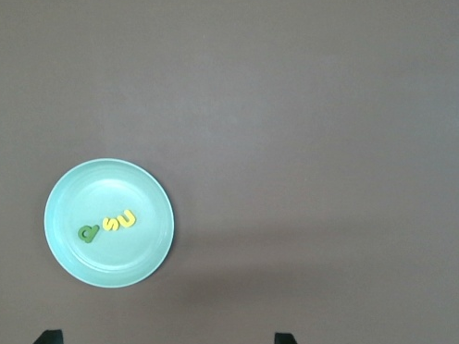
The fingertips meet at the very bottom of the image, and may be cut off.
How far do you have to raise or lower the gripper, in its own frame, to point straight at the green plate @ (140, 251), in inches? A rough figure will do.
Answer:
down 2
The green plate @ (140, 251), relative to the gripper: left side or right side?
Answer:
left
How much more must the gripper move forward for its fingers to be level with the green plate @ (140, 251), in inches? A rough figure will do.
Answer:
16
